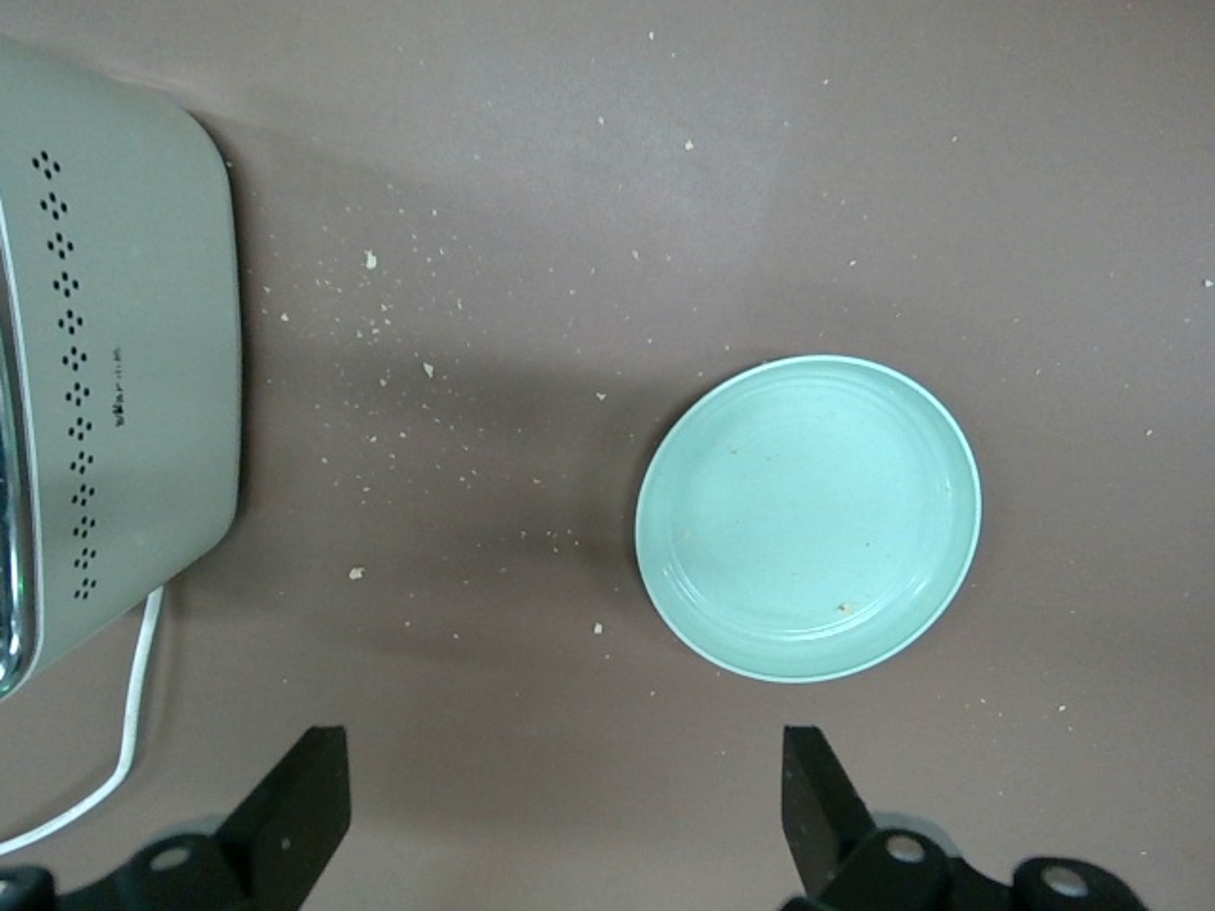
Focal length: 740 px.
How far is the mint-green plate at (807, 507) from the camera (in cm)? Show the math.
Actual size ~ 19.8 cm
Edges: (685, 641), (931, 396)
Size in pixels = sqrt((931 - 685)**2 + (641 - 396)**2) = 347 px
Distance from the camera = focal length * actual size / size in pixels = 740 * 19.8 / 347 = 42.2 cm
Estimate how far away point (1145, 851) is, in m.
0.517
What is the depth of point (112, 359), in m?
0.285
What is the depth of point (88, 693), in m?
0.462
